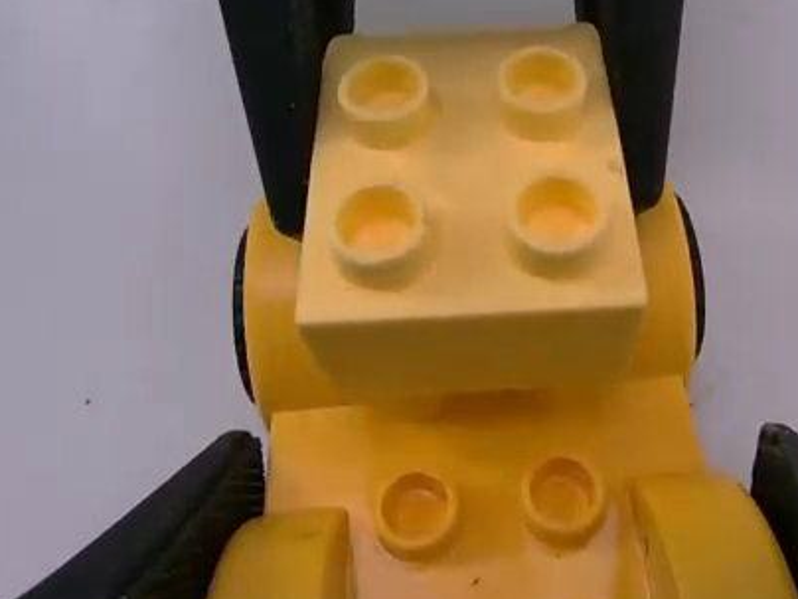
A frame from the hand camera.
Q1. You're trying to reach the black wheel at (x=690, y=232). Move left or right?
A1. Right

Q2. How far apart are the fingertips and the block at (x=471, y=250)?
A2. 1.4 inches

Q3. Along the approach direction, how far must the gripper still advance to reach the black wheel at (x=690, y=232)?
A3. 0.9 inches

